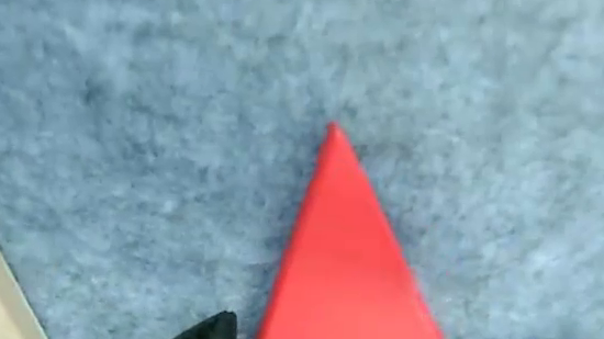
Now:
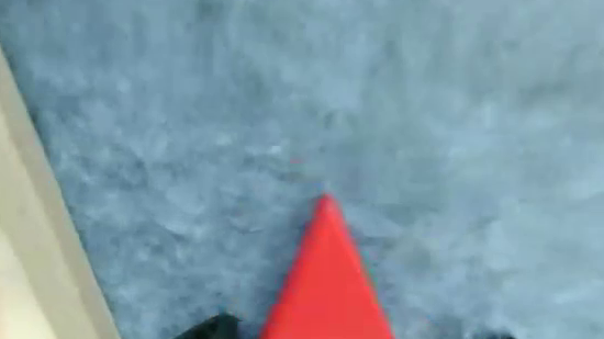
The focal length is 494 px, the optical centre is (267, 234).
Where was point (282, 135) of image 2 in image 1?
[166, 181]
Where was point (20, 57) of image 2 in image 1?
out of view
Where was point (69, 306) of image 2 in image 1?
[1, 325]
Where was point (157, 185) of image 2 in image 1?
[68, 224]
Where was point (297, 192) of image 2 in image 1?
[184, 225]
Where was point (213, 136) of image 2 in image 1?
[109, 183]
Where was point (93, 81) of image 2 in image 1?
[6, 144]
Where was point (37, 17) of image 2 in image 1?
out of view
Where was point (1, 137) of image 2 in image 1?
out of view
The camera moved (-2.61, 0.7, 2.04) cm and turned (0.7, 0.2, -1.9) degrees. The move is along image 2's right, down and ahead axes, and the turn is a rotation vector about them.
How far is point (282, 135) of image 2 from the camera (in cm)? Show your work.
Match in image 1: (166, 181)
Lens distortion: small
With the camera's turn undone = (166, 181) rotated by (-0.7, -0.2, 1.9) degrees = (166, 184)
Disparity in x = 166 - 282 = -116 px
Pixels from centre = 166 - 267 = -101 px
Depth = (focal length · move right - pixels from centre · move ahead) / disparity = (494 · (-2.61) - (-101) · 2.04) / (-116) = (-1289.34 - (-206.04)) / (-116) = -1083.3 / (-116) = 9.3 cm
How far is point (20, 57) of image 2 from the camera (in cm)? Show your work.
Match in image 1: out of view, so can't triangulate
Estimated depth ≈ 8.8 cm
